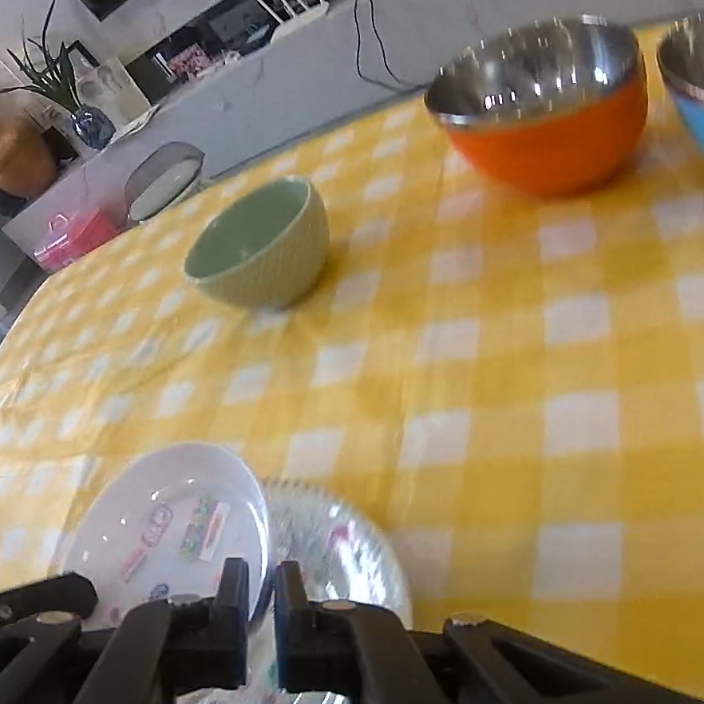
Prompt: Would the green bowl near x=252, y=268 go between two walls 1.5 inches apart?
Response: No

Prompt: The green bowl near x=252, y=268 and the patterned plate near x=345, y=556: which one is nearer to the camera?
Response: The patterned plate

